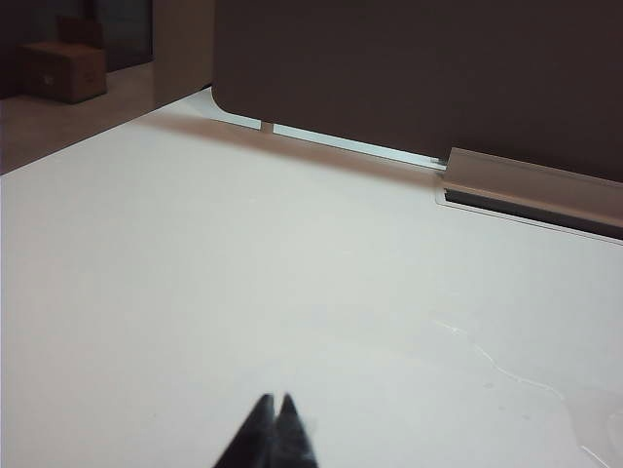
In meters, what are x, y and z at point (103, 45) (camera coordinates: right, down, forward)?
(-1.430, -1.254, 2.935)

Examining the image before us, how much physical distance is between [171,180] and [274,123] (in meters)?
0.274

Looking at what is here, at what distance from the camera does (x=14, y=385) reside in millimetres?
272

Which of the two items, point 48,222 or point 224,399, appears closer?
point 224,399

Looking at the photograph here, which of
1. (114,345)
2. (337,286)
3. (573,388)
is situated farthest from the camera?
(337,286)

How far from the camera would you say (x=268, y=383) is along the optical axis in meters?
0.305

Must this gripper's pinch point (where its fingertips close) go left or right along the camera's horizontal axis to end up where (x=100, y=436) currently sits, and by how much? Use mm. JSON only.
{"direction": "left", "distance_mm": 116}

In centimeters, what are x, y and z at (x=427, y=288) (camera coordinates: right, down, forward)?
(10.7, 5.3, 44.0)

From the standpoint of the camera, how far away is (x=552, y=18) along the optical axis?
609 millimetres

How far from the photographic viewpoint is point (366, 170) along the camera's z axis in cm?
70.8

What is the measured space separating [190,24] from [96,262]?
241.5cm

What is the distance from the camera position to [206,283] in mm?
390

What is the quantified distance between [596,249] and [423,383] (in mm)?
396

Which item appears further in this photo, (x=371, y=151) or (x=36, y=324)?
(x=371, y=151)

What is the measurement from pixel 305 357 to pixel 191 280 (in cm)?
12.9

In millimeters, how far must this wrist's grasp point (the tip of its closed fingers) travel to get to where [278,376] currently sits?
226

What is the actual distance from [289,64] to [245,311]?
0.491m

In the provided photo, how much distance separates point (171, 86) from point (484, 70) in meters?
2.366

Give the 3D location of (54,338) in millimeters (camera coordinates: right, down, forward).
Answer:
(-185, 72, 309)

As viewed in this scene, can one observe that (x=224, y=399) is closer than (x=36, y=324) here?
Yes

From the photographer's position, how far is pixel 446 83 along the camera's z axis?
2.236ft

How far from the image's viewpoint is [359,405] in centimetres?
30.2

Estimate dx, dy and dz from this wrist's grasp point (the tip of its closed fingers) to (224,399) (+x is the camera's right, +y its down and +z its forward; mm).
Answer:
(-53, 69, 194)

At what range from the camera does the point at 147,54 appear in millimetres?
3678

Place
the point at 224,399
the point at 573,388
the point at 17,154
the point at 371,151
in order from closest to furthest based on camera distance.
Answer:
the point at 224,399
the point at 573,388
the point at 371,151
the point at 17,154

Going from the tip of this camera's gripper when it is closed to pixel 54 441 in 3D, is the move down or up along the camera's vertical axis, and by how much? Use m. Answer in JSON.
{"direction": "down", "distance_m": 0.077}

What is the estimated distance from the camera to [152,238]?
1.439ft
